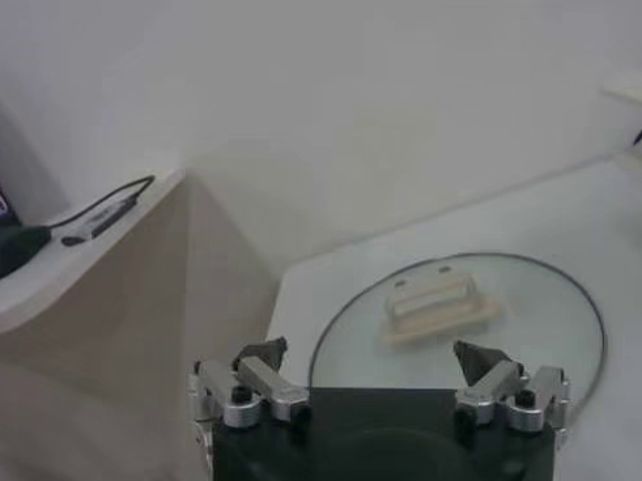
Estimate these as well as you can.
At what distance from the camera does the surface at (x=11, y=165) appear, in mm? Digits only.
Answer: 635
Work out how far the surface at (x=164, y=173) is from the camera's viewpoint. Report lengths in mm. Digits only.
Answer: 598
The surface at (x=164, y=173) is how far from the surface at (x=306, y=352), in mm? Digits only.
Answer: 314
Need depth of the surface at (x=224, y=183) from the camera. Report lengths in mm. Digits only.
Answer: 629
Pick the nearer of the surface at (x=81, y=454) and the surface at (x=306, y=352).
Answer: surface at (x=306, y=352)
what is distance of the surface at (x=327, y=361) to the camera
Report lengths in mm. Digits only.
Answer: 447
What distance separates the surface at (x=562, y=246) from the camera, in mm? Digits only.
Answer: 453
